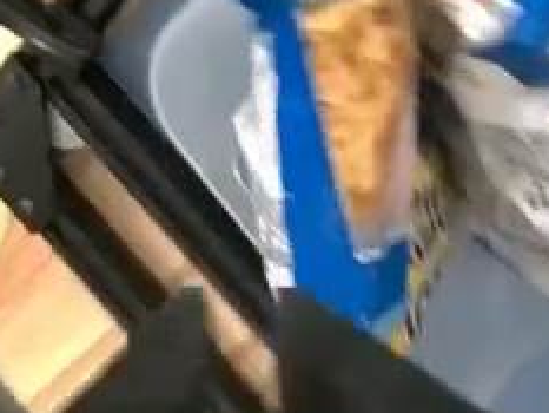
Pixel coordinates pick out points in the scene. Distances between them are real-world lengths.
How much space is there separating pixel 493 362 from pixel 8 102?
0.23 m

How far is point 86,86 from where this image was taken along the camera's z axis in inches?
12.12

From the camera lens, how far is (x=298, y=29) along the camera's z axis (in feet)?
0.52

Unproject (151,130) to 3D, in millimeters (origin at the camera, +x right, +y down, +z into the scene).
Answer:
(-52, -32, 315)

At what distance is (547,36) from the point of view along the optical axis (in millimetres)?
153

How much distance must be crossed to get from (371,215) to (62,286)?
0.788 ft

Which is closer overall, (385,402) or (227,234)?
(385,402)

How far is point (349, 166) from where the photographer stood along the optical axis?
16.0 cm

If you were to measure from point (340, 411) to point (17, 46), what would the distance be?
0.28 m

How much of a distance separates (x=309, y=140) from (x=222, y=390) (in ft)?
0.65

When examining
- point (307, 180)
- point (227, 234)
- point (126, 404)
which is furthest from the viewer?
point (227, 234)

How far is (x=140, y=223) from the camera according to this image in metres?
0.33

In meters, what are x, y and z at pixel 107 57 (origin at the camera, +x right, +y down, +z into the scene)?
(-0.070, -0.062, 0.309)

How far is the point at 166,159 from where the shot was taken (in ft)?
1.03

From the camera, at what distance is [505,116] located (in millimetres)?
179

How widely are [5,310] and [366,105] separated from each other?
0.30 m

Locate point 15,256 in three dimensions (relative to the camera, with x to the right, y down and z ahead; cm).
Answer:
(-13.3, 2.5, 37.9)

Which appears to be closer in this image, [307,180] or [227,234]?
[307,180]

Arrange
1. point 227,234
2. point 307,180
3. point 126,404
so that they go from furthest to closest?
point 227,234 > point 307,180 > point 126,404

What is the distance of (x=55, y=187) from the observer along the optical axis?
331 millimetres

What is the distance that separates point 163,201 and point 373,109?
0.17m

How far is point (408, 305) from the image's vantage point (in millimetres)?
180
